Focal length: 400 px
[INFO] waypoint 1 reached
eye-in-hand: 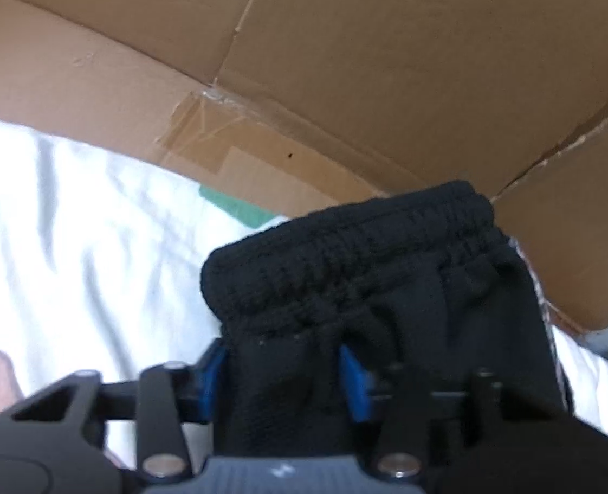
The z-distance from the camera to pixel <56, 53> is 23.0 centimetres.
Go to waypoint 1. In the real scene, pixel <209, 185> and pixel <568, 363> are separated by 31.9 centimetres, point to point.
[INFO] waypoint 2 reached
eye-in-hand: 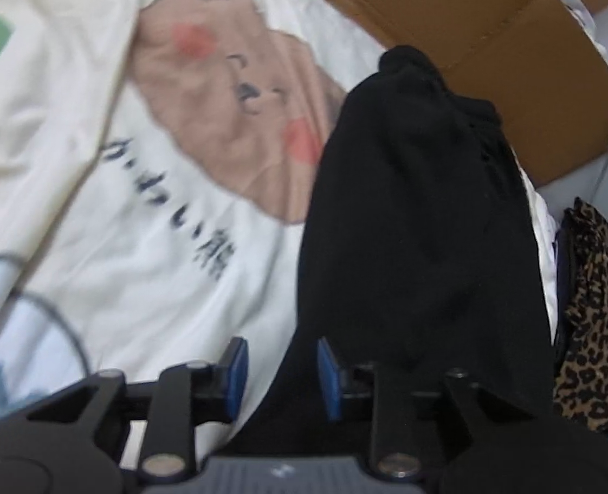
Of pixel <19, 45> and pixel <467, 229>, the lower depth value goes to pixel <19, 45>.
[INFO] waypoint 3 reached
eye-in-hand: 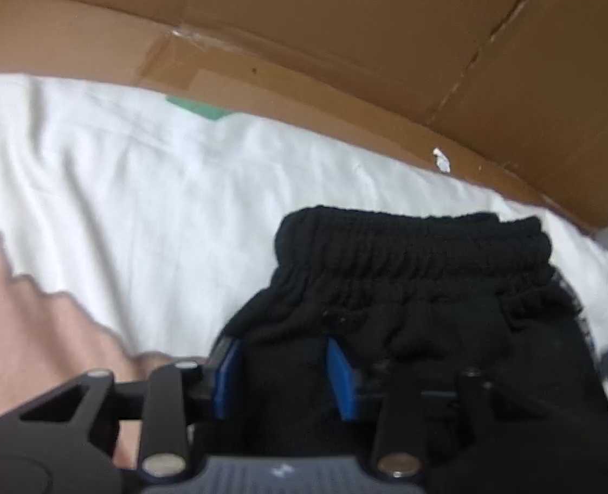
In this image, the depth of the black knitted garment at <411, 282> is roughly 17.4 centimetres.
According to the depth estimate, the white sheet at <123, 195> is 17.6 centimetres from the camera.
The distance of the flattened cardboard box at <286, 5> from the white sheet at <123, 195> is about 17.3 centimetres.
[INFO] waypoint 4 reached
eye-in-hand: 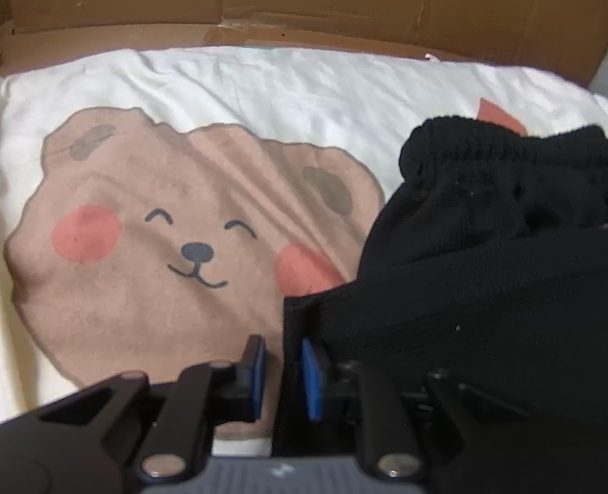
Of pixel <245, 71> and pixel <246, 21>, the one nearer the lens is pixel <245, 71>.
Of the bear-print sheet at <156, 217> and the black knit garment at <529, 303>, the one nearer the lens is the black knit garment.
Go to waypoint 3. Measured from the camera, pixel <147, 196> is 18.1 centimetres away.
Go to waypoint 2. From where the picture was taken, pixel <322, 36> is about 34.7 centimetres away.
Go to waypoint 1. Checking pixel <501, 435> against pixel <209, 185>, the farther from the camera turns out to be pixel <209, 185>.
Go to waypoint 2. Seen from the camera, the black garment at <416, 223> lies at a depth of 28.3 centimetres.
